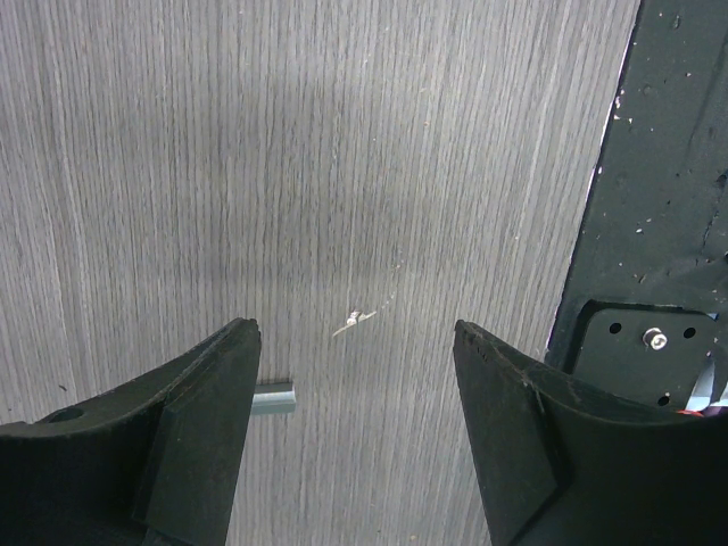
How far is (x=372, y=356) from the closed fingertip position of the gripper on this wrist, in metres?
0.074

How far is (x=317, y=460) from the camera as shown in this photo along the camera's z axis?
0.238 metres

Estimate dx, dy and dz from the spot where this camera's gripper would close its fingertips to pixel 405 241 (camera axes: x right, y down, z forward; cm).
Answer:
(2.1, -3.3, 5.2)

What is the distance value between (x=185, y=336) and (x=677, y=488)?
0.646 ft

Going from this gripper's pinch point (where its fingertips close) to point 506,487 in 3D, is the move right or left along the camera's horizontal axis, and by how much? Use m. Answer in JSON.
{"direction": "right", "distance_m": 0.035}

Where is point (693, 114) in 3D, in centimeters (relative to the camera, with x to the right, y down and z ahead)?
(14.4, -7.1, 19.3)

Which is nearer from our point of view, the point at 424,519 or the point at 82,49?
the point at 82,49

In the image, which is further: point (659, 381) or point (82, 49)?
point (659, 381)

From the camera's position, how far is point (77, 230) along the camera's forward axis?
7.36 inches

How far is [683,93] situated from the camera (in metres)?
0.190

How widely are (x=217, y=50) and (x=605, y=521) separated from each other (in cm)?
18.5

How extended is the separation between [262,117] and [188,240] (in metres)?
0.061

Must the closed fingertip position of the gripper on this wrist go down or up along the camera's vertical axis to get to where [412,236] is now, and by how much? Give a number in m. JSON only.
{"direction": "up", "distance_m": 0.036}

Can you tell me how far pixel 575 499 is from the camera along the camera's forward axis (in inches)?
2.68

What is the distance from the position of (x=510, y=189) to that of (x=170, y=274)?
0.509 ft

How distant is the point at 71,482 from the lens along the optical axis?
0.177ft

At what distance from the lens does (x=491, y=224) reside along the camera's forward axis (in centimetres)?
20.2

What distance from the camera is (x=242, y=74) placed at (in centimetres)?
17.3

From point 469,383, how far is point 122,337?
161mm

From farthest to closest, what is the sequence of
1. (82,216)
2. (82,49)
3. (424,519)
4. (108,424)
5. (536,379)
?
(424,519) > (82,216) > (82,49) > (536,379) > (108,424)

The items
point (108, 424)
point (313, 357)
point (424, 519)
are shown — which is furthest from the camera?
point (424, 519)

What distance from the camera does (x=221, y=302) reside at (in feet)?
0.667

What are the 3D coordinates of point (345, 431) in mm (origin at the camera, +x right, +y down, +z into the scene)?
(-10, 82, 233)

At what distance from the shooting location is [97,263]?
0.192 metres

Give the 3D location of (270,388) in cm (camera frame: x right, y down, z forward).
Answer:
(-4.7, 5.5, 21.9)

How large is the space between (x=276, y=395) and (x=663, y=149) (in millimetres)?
212
